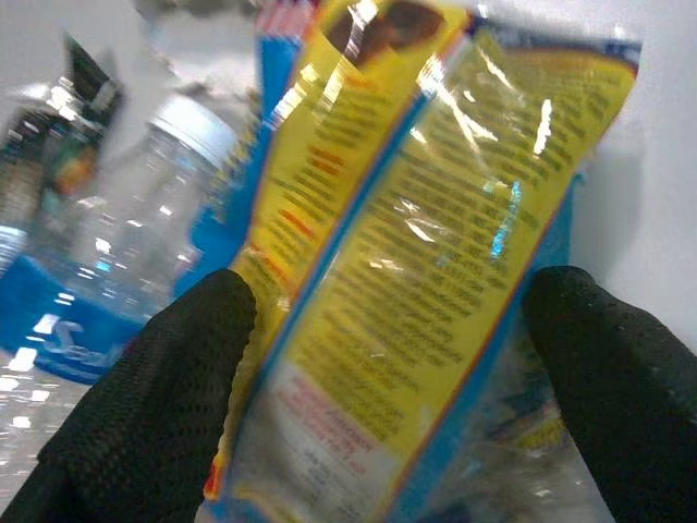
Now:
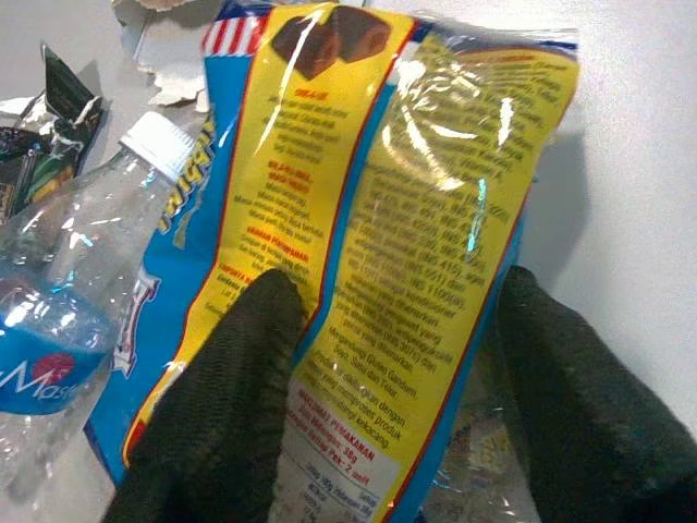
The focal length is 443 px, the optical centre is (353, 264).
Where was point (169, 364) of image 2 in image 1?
hidden
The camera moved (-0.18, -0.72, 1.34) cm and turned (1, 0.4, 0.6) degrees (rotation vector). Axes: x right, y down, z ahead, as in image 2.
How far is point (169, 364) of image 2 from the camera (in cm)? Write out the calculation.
In image 1: hidden, so can't triangulate
Estimated depth ≈ 11.6 cm
